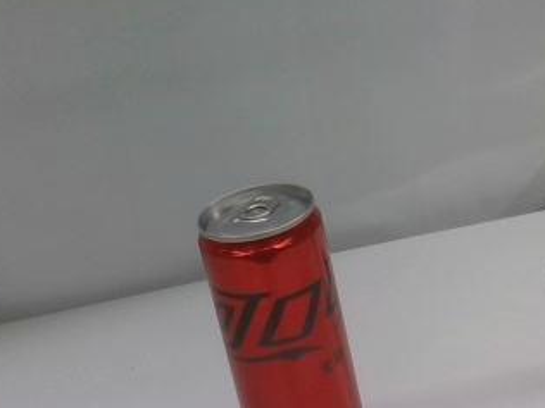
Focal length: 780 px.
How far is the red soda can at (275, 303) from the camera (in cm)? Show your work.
Actual span ≈ 4.9 cm
Edge pixels: (217, 316), (335, 291)
Span in the image = √((335 − 217)² + (316 − 291)²) = 121 px
Distance = focal length × actual span / span in the image = 780 × 4.9 / 121 = 31.6 cm
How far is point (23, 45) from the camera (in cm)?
56.0
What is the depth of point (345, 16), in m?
0.57
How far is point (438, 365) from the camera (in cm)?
44.0
